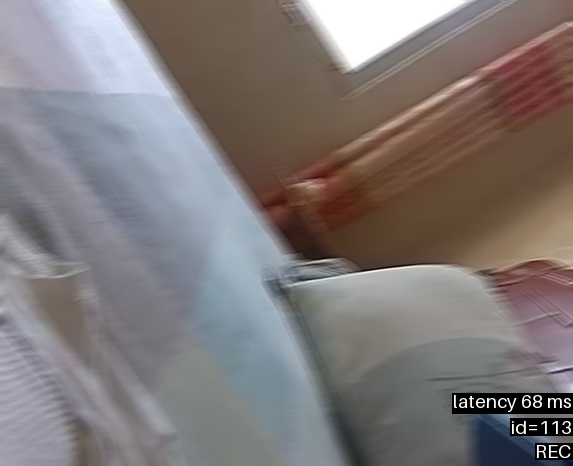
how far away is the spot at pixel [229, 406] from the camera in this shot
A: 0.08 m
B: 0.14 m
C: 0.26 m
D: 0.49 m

D

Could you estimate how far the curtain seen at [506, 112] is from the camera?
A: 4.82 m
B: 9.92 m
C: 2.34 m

C

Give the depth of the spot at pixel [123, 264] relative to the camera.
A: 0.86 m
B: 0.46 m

B

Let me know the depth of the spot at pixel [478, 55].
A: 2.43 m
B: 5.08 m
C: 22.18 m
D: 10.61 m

A

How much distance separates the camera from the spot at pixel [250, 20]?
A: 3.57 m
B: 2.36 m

B

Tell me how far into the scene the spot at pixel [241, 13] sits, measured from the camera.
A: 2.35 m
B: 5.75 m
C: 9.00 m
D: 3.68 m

A

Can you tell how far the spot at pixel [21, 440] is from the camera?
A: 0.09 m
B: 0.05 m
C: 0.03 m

A

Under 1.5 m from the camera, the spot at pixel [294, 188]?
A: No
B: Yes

A

